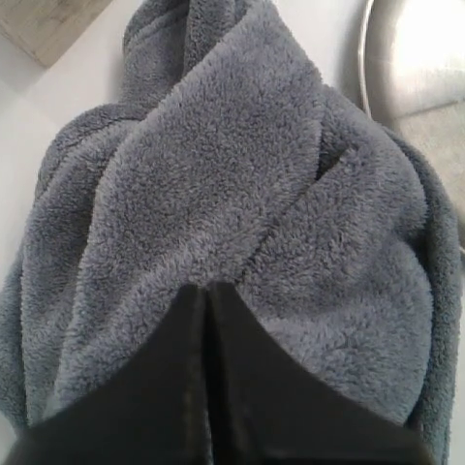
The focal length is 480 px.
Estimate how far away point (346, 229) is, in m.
0.193
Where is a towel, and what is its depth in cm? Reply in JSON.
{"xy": [232, 194], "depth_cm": 19.9}
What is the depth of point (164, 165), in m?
0.198
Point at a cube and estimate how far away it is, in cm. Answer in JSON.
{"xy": [40, 23], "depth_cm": 26.0}
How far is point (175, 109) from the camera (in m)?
0.202
